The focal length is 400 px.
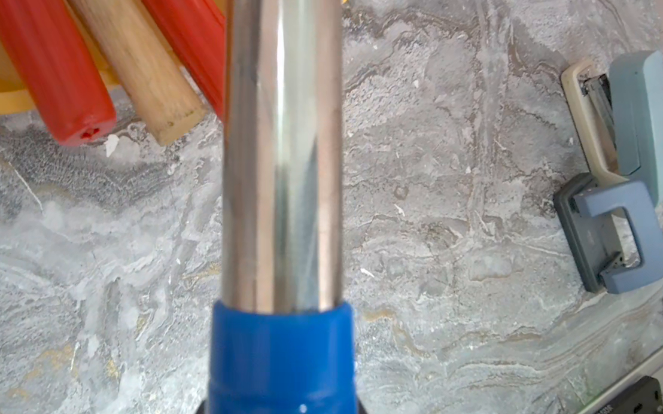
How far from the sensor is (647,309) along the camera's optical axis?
502 mm

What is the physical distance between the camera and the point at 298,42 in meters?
0.06

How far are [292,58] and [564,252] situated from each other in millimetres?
442

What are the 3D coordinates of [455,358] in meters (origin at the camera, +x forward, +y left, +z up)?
(0.362, -0.100, -0.118)

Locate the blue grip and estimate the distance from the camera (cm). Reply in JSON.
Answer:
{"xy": [278, 408], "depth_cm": 5.4}

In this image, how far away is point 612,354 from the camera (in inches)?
18.59

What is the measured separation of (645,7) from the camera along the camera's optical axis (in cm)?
50.0

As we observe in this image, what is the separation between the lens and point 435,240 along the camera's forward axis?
0.35 metres

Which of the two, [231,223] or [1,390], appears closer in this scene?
[231,223]

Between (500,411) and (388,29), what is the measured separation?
1.070ft

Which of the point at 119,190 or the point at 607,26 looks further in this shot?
the point at 607,26

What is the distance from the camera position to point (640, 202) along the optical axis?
1.312ft

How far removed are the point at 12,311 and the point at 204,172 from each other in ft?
0.42

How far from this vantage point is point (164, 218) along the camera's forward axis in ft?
0.79

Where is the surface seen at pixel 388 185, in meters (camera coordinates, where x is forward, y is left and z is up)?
(0.325, -0.042, 0.016)

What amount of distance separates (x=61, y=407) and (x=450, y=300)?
29.0 centimetres

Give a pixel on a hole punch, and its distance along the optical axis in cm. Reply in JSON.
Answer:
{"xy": [623, 165], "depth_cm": 42.6}

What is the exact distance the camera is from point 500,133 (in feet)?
1.27

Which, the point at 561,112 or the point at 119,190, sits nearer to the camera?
the point at 119,190
